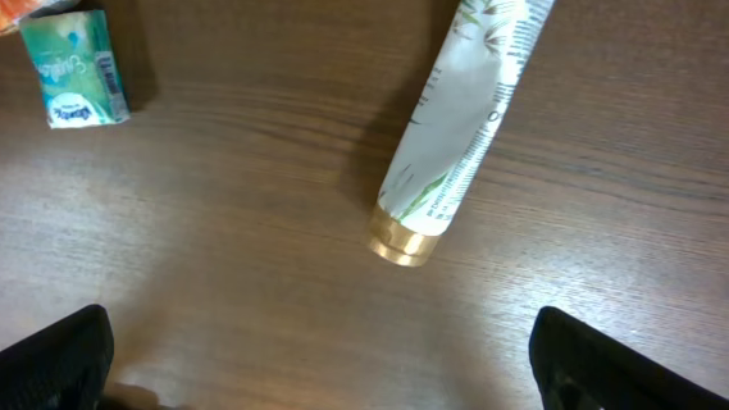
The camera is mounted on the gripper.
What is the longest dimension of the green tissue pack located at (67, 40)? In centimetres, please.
I make the green tissue pack located at (67, 40) about 7.3 cm.
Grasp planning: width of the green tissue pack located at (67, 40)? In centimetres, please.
Around 5.0 cm across.
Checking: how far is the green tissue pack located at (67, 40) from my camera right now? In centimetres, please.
Depth: 26.6 cm.
